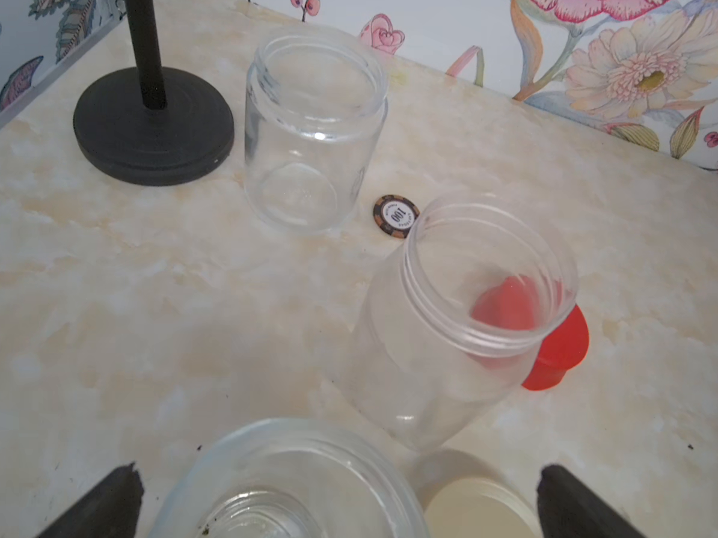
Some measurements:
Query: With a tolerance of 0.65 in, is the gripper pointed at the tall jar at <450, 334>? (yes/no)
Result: No.
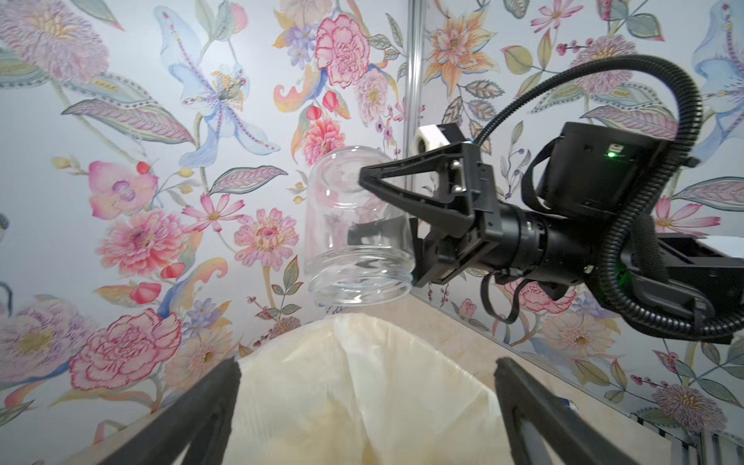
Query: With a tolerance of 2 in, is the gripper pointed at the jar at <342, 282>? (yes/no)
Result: Yes.
